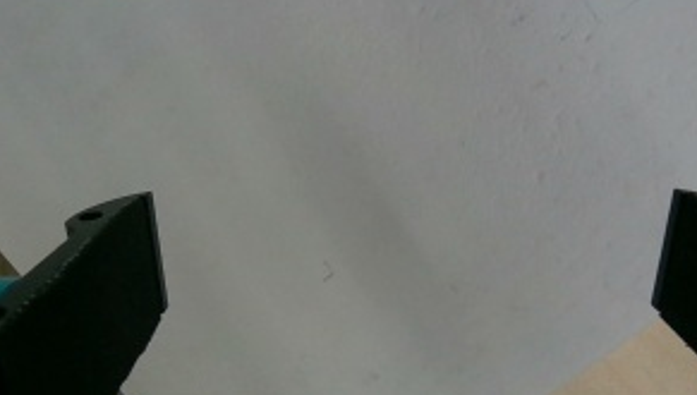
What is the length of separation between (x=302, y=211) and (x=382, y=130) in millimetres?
46

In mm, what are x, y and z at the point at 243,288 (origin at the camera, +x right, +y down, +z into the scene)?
(-43, 37, 215)

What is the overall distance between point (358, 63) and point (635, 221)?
0.14 metres

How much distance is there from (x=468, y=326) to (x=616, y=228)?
0.08m

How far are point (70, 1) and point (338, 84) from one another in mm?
107

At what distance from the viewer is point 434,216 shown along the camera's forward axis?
216 mm

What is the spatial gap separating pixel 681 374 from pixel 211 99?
247 millimetres

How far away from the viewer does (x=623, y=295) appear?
0.740 feet

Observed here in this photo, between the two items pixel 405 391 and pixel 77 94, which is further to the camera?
pixel 405 391

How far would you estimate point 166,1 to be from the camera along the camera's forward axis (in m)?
0.20

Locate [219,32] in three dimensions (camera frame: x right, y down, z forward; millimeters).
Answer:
(-50, -64, 200)

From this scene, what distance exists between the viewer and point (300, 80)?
8.06 inches

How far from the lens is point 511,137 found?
21.3 cm

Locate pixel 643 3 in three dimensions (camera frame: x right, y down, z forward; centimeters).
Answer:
(12.0, -7.9, 20.8)

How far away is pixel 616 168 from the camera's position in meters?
0.22

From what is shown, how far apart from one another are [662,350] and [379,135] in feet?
0.55

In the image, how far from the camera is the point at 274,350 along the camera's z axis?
22.0 cm

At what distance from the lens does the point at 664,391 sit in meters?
0.25

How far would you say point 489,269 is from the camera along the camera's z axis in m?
0.22
